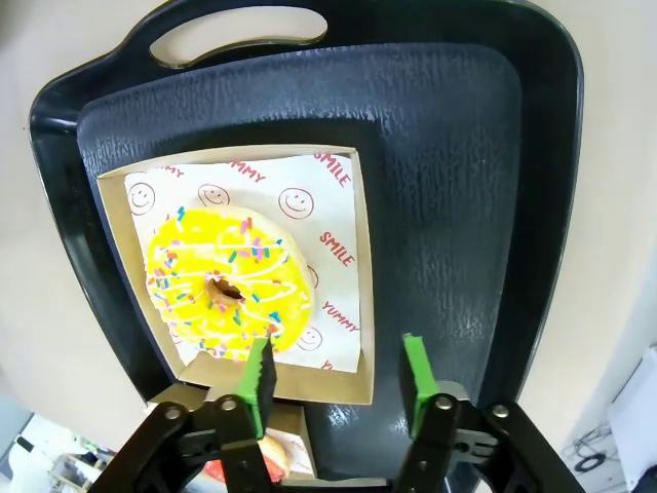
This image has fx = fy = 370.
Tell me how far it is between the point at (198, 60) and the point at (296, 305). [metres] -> 0.127 m.
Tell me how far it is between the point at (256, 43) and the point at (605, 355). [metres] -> 0.284 m.
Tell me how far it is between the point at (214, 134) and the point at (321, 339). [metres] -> 0.123 m.
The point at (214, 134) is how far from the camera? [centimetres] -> 17.5 cm.
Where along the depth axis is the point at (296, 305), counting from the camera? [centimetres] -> 17.5 cm.
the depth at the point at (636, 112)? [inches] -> 5.0 in.
